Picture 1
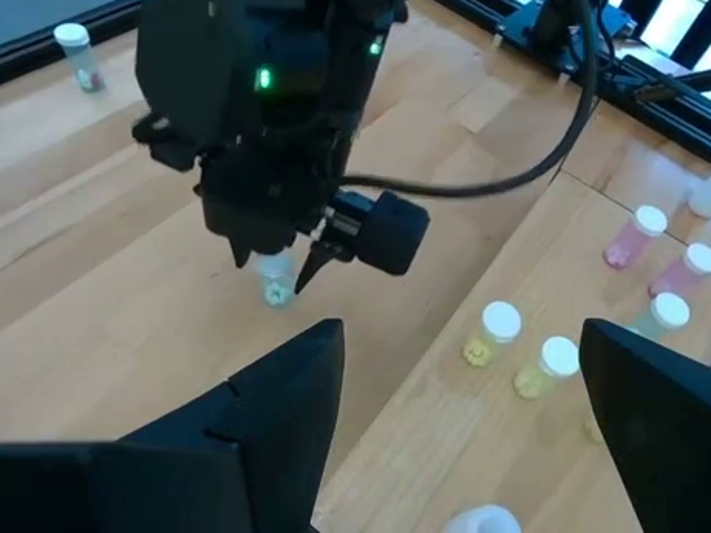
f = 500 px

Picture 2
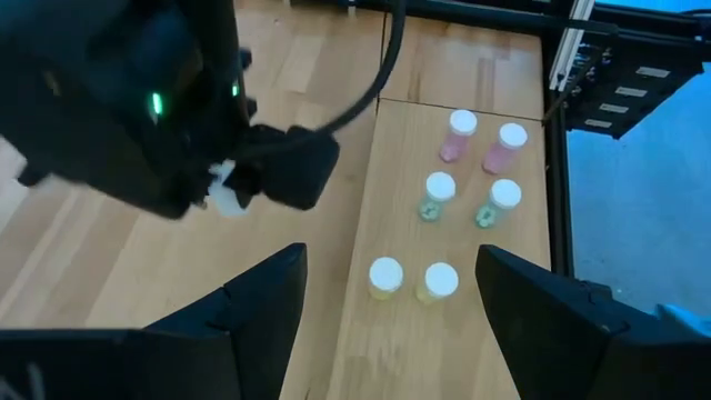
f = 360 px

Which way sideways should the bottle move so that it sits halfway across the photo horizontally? Left.
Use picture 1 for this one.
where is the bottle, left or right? Right.
